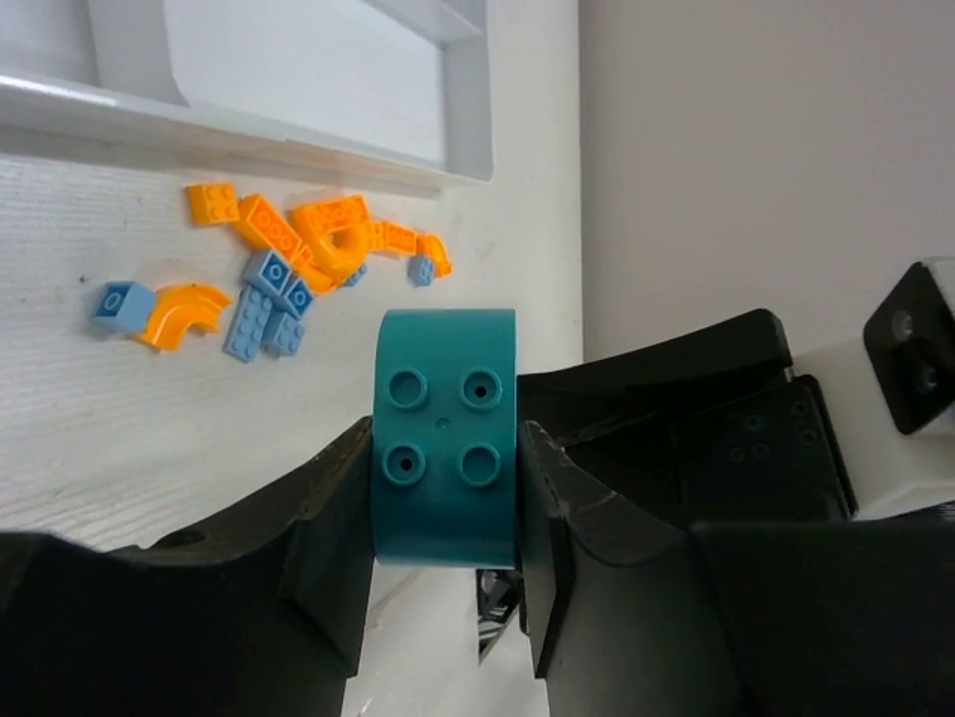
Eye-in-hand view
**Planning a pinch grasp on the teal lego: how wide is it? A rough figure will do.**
31 mm.

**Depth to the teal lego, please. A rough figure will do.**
128 mm.

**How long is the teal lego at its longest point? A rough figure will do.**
58 mm.

